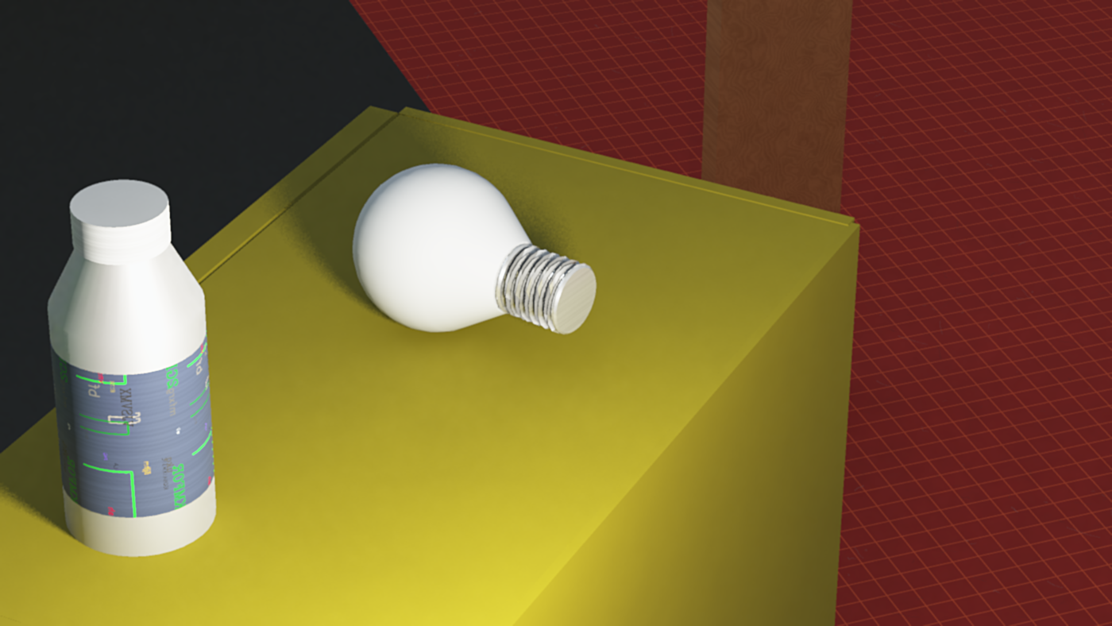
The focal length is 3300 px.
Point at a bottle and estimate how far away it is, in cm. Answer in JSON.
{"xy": [131, 378], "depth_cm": 101.8}
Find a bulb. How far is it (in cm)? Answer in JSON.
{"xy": [461, 256], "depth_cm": 113.3}
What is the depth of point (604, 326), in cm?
117.5
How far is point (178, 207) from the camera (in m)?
2.226
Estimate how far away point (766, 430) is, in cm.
119.9
